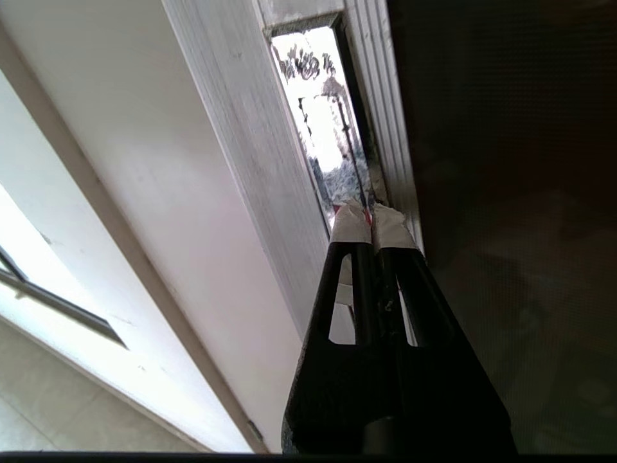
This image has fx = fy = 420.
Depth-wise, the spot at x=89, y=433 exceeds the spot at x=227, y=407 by 0.8 metres.
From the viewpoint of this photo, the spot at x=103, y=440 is 1.8 metres away.
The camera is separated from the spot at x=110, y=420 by 1.9 metres.
